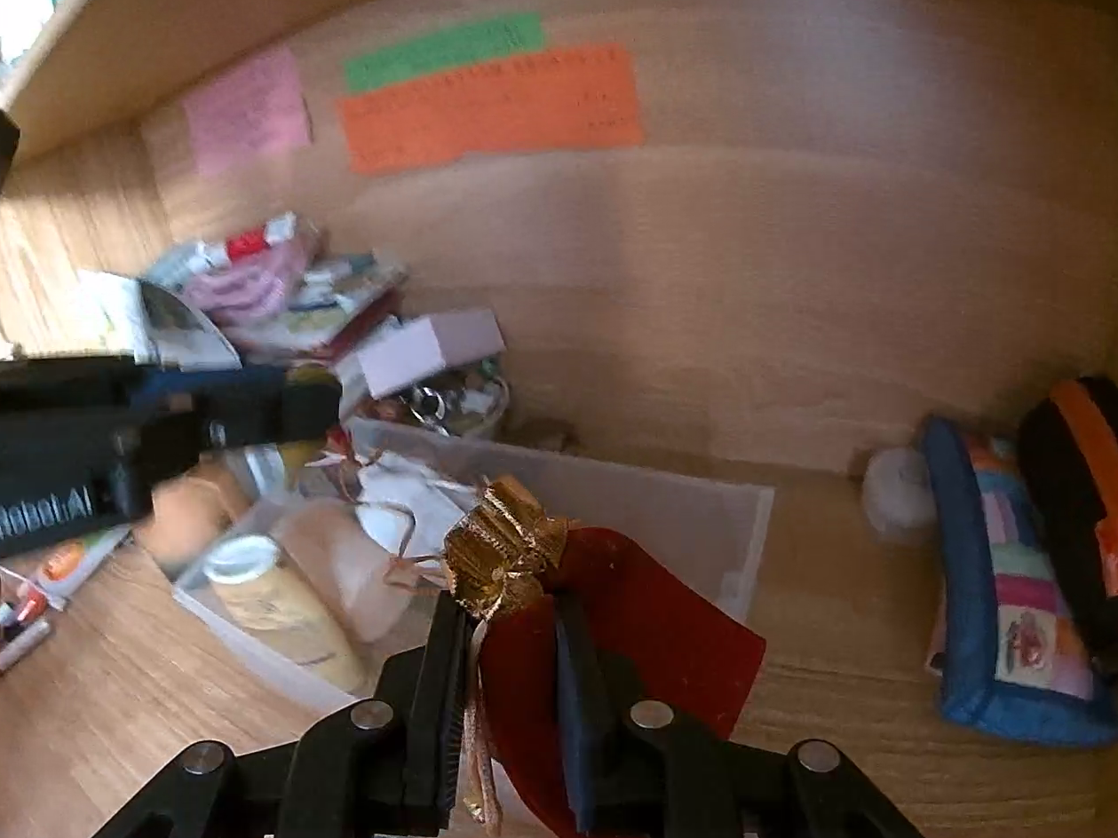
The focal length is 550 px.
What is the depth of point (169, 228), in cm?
43.6
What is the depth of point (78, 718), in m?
0.260
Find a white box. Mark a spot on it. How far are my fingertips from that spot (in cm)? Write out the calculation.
Where the fingertips would meet: pixel (511, 626), depth ≈ 12.9 cm
White box: pixel (429, 343), depth ≈ 32.8 cm
Forward = object depth - fingertip depth = 32.8 - 12.9 = 19.9 cm
Right of the fingertips ≈ -4.9 cm
Down from the fingertips ≈ -11.8 cm
Total distance = √(forward² + right² + down²) = √(19.9² + (-4.9)² + (-11.8)²) = 23.6 cm
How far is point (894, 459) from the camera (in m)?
0.292
